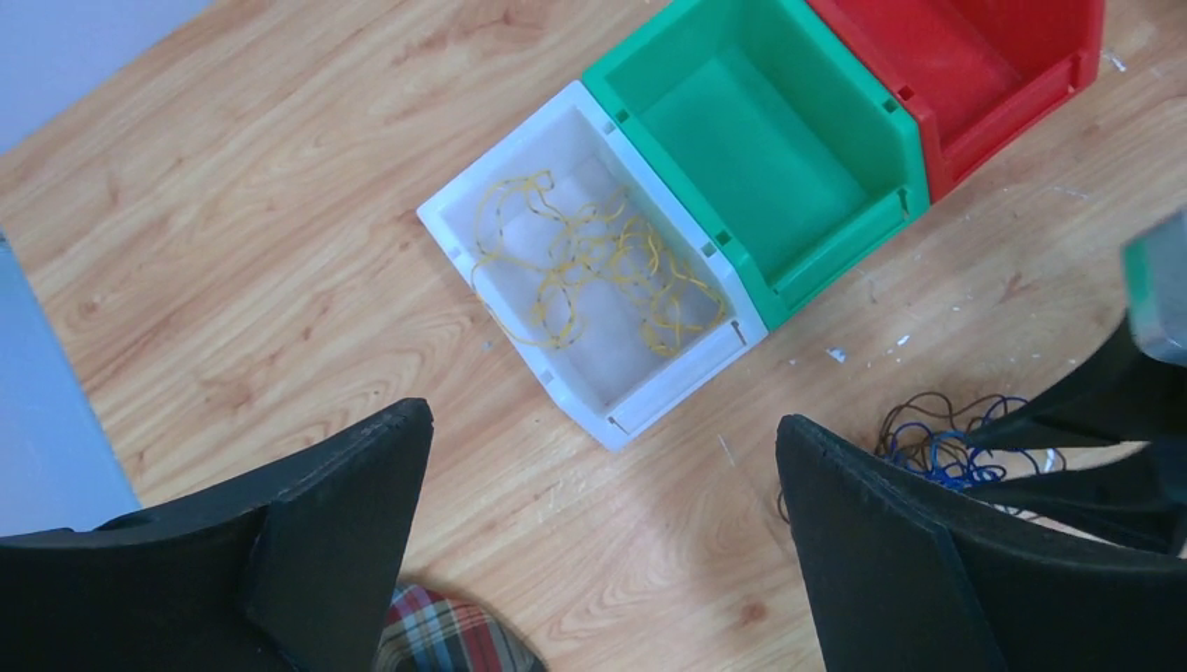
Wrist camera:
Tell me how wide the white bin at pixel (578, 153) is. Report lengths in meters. 0.114 meters
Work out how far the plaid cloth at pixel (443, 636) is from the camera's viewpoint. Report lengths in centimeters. 37.9 centimeters
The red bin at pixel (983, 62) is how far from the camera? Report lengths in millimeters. 385 millimeters
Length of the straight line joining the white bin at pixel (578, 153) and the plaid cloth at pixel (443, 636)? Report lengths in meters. 0.321 meters
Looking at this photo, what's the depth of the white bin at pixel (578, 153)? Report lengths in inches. 15.6 inches
